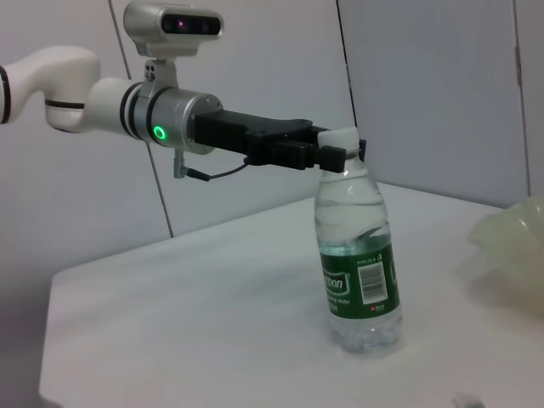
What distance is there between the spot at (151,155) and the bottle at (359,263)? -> Approx. 55.9 cm
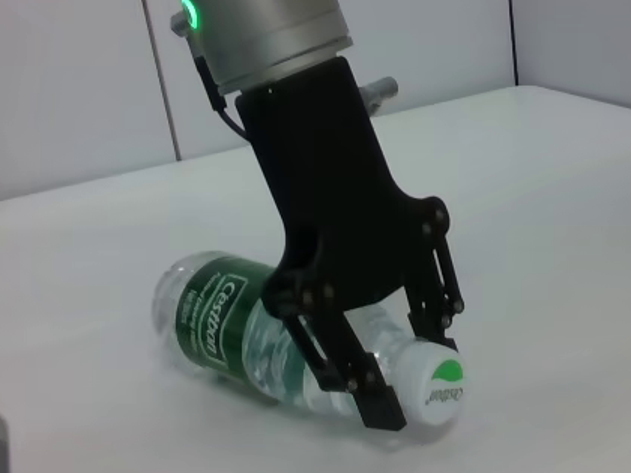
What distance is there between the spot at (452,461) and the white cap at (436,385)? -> Approx. 3.8 cm
